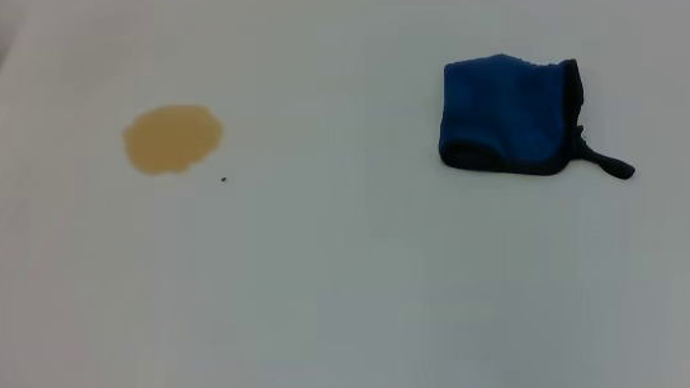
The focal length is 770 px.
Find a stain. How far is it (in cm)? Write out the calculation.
Pixel: (173, 138)
Opposite edges: (126, 149), (223, 127)
Span in the image = √((223 - 126)² + (149 - 127)²) = 99 px
Actual span ≈ 7.7 cm
Depth = focal length × actual span / span in the image = 770 × 7.7 / 99 = 59.9 cm
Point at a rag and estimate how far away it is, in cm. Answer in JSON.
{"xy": [510, 116], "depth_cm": 61.2}
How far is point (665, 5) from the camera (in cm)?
69.5
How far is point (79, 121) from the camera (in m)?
0.63
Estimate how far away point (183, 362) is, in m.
0.52
